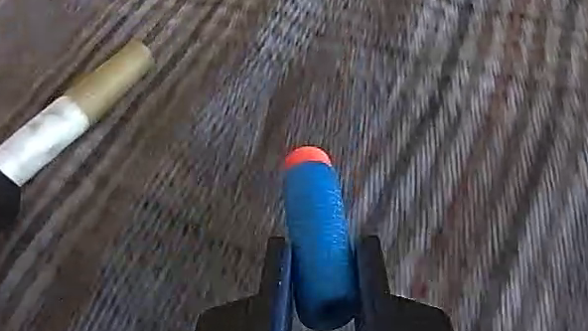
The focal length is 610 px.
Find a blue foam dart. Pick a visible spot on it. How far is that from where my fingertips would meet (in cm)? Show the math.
Where the fingertips would meet: pixel (320, 278), depth: about 12.9 cm
Blue foam dart: pixel (313, 241), depth: about 11.9 cm
Forward = object depth - fingertip depth = 11.9 - 12.9 = -1.0 cm
Right of the fingertips: about -0.2 cm
Down from the fingertips: about -1.1 cm
Total distance = sqrt(forward^2 + right^2 + down^2) = sqrt((-1.0)^2 + (-0.2)^2 + (-1.1)^2) = 1.5 cm
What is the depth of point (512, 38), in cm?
18.2
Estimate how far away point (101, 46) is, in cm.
20.9
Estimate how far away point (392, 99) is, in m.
0.172
